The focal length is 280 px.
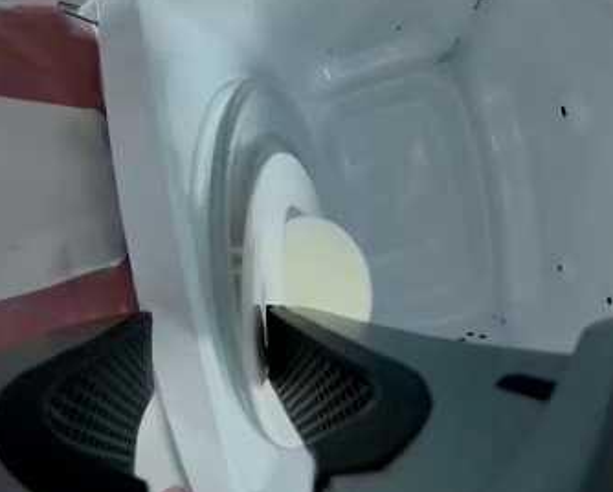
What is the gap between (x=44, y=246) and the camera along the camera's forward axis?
0.240 ft

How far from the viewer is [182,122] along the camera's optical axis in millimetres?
89

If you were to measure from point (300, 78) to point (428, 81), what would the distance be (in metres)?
0.138

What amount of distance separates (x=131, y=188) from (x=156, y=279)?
0.035 m

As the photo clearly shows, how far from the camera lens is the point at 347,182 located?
32.4cm

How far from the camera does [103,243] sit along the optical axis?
99 millimetres

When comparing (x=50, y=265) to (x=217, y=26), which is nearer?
(x=50, y=265)

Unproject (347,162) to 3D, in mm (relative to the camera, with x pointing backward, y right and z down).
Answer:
(-318, 50, -92)

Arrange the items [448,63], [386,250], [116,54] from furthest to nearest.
[386,250] → [448,63] → [116,54]

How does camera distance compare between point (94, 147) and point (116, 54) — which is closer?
point (116, 54)

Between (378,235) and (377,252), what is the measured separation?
0.061 ft

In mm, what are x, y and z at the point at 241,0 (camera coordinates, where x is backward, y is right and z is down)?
(-103, -23, -122)

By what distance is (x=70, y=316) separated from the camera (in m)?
0.084

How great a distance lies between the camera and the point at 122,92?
75mm

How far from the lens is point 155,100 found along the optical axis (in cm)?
7.5

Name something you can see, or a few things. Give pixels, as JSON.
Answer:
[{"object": "white plate", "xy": [274, 245]}]

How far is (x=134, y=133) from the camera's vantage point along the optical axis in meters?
0.078

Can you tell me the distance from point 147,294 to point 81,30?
129 millimetres
